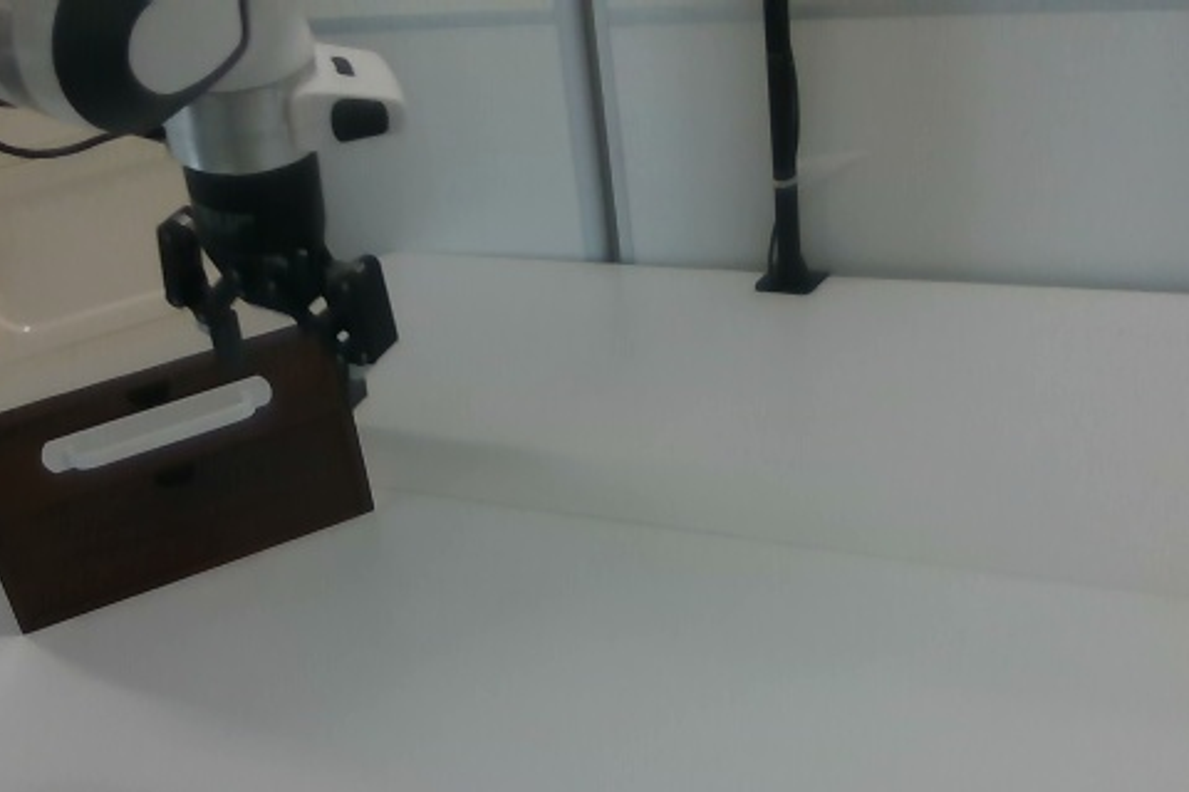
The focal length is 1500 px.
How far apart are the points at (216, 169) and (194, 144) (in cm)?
1.7
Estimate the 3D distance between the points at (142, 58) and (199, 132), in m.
0.11
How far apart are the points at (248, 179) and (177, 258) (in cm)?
10.7
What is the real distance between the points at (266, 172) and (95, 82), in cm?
16.2
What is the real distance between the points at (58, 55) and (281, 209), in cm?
17.8
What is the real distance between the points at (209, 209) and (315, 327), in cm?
9.2
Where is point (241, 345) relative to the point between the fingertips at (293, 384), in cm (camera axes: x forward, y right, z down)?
1.0, -3.5, -2.7
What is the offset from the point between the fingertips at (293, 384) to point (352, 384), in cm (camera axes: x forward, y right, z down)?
-3.5, 4.3, 0.5
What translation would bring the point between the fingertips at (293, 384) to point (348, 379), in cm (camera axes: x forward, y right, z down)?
-3.8, 4.0, 0.2
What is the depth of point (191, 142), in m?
0.80
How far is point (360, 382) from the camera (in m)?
0.92
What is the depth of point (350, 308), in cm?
87.2
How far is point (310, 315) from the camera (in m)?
0.89
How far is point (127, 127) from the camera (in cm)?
71.4
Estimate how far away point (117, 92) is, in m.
0.69
